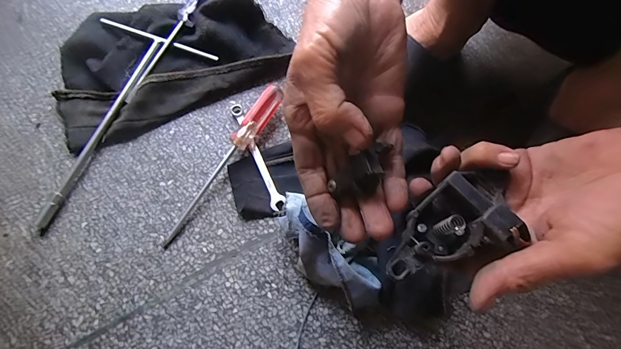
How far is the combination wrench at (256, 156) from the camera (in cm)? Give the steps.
Edges: (236, 103), (282, 212)
Real size parallel to the image plane ~ 14.9 cm
Size in the image = sqrt((282 - 236)**2 + (212 - 103)**2) = 118 px
Focal length ~ 330 px
Depth = focal length * real size / size in the image = 330 * 14.9 / 118 = 41.7 cm
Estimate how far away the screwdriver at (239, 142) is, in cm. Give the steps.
Edges: (280, 87), (161, 245)
Real size parallel to the image plane ~ 23.8 cm
Size in the image = sqrt((280 - 161)**2 + (245 - 87)**2) = 198 px
Depth = focal length * real size / size in the image = 330 * 23.8 / 198 = 39.7 cm
